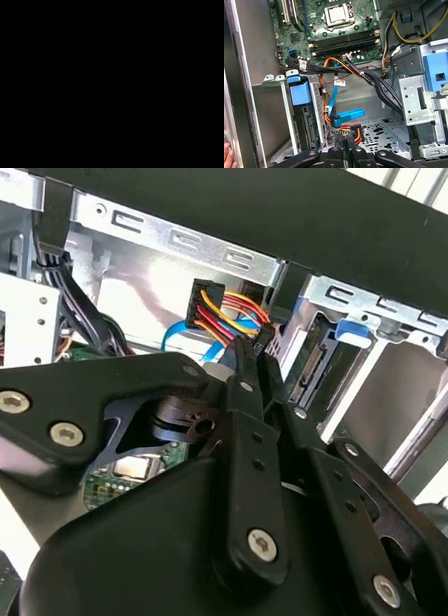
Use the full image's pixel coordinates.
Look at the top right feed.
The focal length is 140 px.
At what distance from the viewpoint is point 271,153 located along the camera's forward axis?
0.227 m

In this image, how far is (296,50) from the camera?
0.324m

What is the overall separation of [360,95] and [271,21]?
0.928ft

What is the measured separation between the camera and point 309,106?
19.7 cm

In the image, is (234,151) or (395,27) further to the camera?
(234,151)

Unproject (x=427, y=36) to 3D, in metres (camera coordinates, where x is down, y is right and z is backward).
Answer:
(-0.094, 0.174, -0.259)

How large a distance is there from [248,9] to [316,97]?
8.16 inches

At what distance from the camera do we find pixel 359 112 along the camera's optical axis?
0.222 meters

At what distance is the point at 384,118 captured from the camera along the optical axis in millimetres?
335

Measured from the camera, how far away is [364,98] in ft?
1.117

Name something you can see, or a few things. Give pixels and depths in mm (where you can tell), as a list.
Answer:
- disk (303, 126): 194 mm
- blue flat cable (346, 115)

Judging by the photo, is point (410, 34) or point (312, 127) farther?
point (410, 34)

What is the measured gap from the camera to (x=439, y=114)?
0.571ft

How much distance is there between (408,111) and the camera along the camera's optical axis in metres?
0.175

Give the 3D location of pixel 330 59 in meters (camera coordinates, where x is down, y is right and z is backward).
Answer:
(-0.057, -0.011, -0.296)

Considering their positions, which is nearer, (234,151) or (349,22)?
(349,22)

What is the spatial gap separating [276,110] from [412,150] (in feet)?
0.802

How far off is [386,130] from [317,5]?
0.320 m
